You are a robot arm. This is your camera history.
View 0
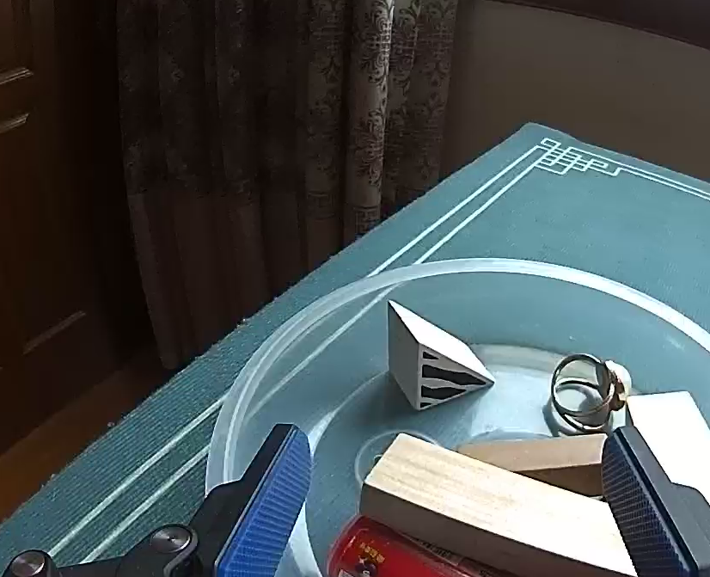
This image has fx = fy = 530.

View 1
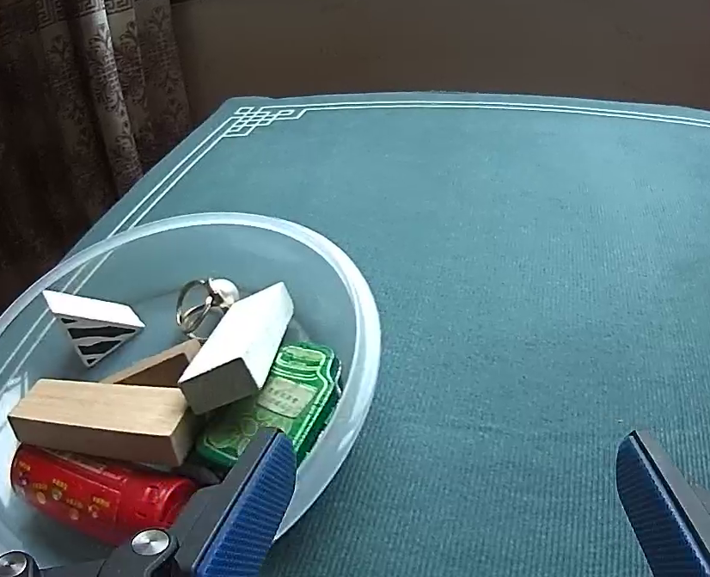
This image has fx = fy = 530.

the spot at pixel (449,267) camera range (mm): 289
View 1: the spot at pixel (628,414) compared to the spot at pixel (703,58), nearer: spot at pixel (628,414)
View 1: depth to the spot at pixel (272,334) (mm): 221
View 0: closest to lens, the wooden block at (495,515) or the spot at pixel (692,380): wooden block at (495,515)
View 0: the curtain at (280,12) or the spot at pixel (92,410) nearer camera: curtain at (280,12)
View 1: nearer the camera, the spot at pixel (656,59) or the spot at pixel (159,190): spot at pixel (159,190)
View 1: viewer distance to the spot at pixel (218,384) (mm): 183
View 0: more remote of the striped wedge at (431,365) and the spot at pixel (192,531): striped wedge at (431,365)
